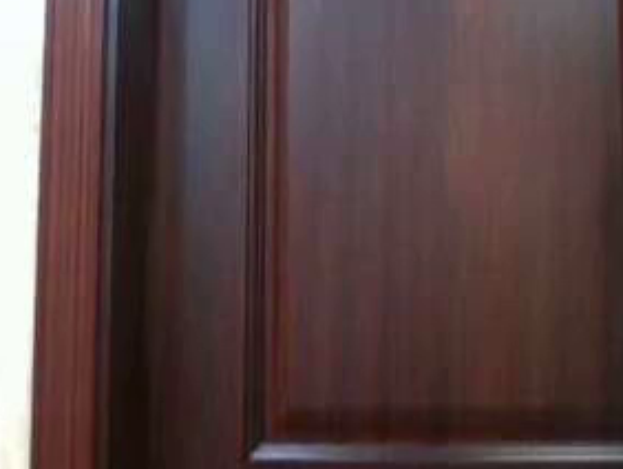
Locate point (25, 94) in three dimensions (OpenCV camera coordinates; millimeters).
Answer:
(-313, -114, 787)

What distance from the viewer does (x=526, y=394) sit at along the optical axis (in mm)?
750

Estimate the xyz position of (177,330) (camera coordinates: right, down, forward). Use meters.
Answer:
(-0.155, 0.083, 0.817)

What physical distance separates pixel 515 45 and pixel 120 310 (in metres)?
0.48

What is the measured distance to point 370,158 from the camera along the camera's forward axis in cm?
82.3

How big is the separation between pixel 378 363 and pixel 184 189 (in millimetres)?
274

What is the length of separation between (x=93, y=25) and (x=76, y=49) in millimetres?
27

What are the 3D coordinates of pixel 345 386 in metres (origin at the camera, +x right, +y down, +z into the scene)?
(0.037, 0.125, 0.780)

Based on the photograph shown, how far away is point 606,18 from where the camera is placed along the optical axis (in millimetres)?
809

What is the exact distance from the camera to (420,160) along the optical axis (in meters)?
0.81

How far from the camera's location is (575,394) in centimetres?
74.2

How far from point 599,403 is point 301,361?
312 mm

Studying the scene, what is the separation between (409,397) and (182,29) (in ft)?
1.40

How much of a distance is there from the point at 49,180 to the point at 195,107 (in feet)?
0.63

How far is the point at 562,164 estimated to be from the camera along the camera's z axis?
2.585 feet

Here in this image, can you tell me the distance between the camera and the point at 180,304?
823 mm

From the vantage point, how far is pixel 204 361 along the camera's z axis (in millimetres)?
807

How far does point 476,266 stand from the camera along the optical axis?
2.567ft
